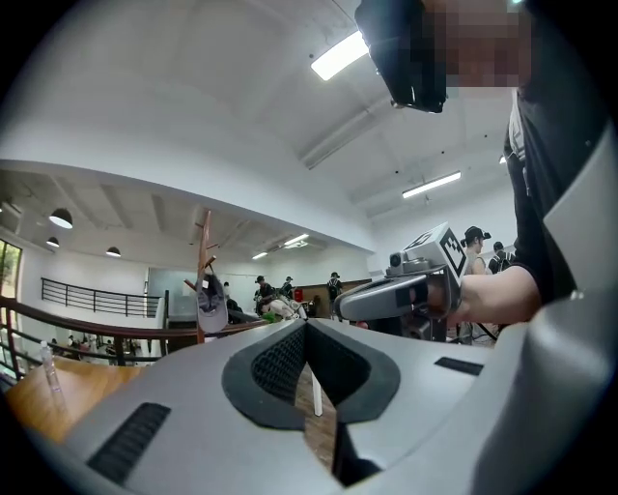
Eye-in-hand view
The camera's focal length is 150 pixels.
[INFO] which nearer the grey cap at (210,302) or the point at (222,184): The grey cap at (210,302)
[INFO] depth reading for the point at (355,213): 3.52m
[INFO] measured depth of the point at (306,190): 2.30m
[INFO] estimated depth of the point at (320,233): 2.32m
